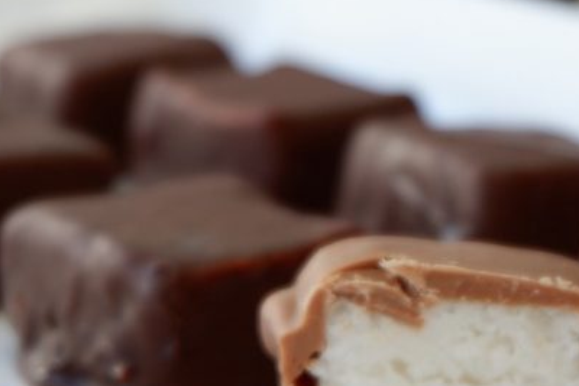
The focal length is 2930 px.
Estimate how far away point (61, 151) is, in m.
0.306
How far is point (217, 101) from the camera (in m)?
0.319
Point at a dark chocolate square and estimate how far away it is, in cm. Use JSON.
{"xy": [154, 292], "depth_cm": 26.8}
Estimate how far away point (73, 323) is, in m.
0.274
